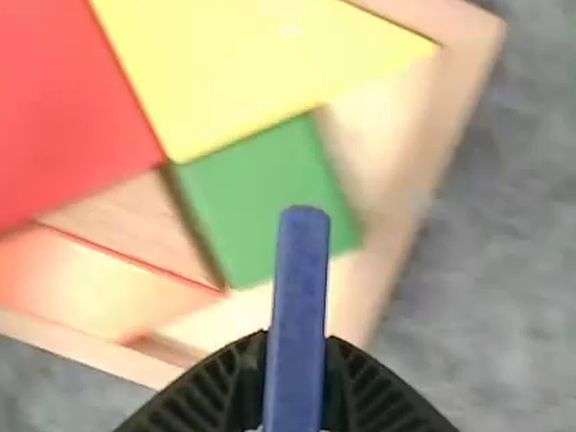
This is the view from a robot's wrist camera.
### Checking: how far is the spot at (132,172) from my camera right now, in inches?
~6.2 in

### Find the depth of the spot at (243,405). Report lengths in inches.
~4.2 in

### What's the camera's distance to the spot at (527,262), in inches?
~6.3 in

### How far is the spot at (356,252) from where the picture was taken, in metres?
~0.157 m

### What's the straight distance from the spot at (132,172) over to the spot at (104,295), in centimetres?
~3.4 cm

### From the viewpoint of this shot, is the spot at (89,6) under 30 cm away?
yes

